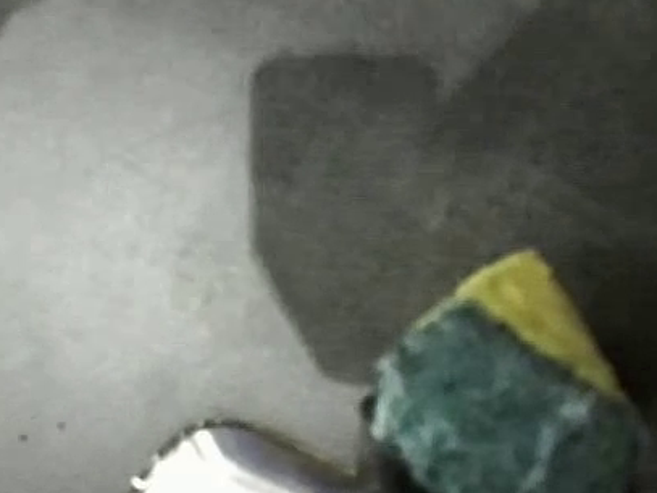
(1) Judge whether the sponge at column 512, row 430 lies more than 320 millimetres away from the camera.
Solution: no
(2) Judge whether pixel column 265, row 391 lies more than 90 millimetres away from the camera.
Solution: yes
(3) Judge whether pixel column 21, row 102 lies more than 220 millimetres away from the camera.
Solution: no
